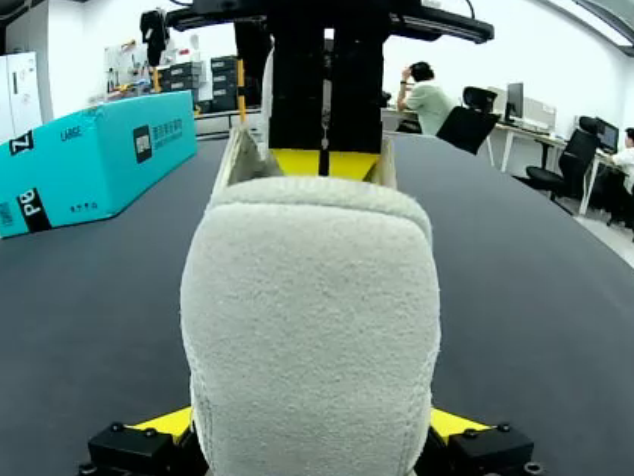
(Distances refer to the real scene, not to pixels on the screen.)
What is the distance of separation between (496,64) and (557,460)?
381.4 centimetres

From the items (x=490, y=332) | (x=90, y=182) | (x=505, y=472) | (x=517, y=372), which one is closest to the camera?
(x=505, y=472)

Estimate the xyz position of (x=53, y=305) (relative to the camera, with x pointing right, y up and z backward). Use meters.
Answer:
(-0.231, -0.048, -0.206)

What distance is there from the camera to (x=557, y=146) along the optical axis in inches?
99.76

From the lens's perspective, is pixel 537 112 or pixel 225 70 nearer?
pixel 225 70

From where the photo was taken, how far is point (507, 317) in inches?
7.80

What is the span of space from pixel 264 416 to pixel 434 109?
252.4cm

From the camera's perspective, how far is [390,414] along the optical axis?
0.053m

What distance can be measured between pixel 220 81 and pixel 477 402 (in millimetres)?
2897

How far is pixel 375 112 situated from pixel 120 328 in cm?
20.5

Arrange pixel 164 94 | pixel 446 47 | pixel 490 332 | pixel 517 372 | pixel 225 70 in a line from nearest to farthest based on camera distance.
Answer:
pixel 517 372
pixel 490 332
pixel 164 94
pixel 225 70
pixel 446 47

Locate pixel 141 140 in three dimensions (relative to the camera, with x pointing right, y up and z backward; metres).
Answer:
(-0.274, 0.165, -0.440)

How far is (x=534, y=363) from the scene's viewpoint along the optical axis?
157mm

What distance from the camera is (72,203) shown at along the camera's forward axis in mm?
351

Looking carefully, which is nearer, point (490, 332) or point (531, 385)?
point (531, 385)

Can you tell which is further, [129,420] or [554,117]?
[554,117]

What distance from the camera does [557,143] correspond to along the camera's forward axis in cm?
248.6

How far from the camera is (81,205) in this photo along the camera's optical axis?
0.354 m

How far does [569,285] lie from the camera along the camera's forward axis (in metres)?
0.235

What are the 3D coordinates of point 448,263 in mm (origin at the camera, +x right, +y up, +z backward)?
(114, -19, -263)

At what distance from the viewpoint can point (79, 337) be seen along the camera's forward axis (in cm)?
17.5

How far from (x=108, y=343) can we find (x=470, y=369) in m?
0.230

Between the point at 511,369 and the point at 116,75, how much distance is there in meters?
3.889
